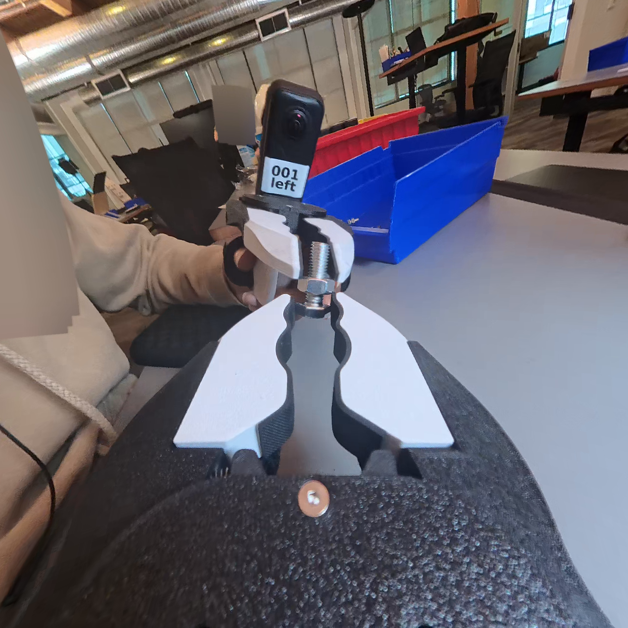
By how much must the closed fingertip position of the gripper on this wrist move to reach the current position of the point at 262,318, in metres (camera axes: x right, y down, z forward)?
(-0.021, 0.010, -0.037)

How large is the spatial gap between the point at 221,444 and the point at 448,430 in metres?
0.056

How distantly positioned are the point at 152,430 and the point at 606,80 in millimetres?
2151

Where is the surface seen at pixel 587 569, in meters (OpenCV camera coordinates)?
(0.113, 0.105, 0.109)

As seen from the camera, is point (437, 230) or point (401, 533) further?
point (437, 230)

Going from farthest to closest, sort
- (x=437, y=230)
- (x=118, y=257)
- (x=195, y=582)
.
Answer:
(x=437, y=230) > (x=118, y=257) > (x=195, y=582)

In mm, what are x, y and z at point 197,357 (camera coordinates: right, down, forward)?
(-39, 15, 88)

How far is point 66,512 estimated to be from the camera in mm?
195

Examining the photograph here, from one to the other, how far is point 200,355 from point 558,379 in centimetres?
21.7

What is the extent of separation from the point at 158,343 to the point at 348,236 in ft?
0.870

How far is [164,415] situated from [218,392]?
14 mm

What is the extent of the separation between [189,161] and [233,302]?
1211 millimetres

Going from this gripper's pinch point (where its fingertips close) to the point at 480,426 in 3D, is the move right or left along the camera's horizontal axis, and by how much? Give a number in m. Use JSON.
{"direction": "right", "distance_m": 0.042}

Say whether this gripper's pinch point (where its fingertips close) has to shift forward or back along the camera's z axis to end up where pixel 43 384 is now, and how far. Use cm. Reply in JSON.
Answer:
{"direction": "forward", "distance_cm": 6.4}

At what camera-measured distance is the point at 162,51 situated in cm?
450.6

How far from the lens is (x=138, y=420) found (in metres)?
0.068

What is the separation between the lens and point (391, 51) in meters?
3.108

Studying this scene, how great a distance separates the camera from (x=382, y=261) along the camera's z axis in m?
0.353

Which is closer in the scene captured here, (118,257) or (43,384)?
(43,384)

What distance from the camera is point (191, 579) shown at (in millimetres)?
40

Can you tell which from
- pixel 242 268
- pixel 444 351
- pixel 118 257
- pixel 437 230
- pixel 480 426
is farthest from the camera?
pixel 437 230

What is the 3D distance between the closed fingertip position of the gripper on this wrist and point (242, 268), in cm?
7.2

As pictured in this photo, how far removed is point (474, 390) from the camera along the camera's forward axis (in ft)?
0.597

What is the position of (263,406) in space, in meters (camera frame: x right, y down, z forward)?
(-0.014, 0.025, 0.071)

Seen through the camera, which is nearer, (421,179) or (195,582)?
(195,582)

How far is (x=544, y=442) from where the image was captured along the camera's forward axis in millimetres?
147

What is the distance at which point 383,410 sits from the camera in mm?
71
